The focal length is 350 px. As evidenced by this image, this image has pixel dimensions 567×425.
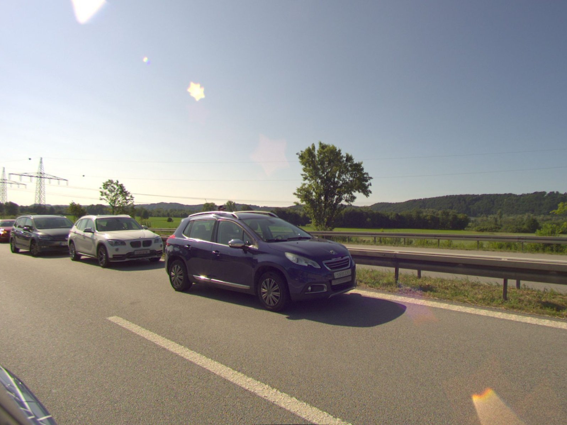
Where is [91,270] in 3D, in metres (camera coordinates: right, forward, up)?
(-5.37, 10.14, -1.58)

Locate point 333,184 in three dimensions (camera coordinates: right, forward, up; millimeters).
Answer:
(4387, 30502, 2339)

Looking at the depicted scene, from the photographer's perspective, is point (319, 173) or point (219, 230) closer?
point (219, 230)

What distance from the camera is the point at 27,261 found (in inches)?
504

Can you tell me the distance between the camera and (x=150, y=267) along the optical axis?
1052cm

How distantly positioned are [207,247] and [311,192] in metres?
24.3

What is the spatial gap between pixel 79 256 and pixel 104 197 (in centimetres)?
5943

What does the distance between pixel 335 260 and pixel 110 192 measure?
67016 mm

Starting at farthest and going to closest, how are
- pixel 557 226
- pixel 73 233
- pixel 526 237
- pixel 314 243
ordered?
pixel 557 226 → pixel 526 237 → pixel 73 233 → pixel 314 243

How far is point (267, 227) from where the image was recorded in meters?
6.59

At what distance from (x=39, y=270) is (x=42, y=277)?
6.09ft

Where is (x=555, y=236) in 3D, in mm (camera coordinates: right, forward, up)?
(12303, 15574, -1037)

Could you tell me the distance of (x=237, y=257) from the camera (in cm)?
588

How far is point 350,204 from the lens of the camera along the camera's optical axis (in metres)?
29.1

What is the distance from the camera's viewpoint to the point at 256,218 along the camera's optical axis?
6.48 metres

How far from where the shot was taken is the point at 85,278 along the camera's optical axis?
29.2 ft

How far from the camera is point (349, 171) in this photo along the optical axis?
32509 millimetres

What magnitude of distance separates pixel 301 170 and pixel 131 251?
76.4ft

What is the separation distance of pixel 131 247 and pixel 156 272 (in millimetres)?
1676

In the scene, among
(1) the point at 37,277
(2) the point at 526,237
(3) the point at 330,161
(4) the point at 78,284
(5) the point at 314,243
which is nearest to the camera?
(5) the point at 314,243

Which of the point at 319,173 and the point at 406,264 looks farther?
the point at 319,173

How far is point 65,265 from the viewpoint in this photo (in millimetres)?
11507

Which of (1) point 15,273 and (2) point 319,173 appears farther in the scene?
(2) point 319,173
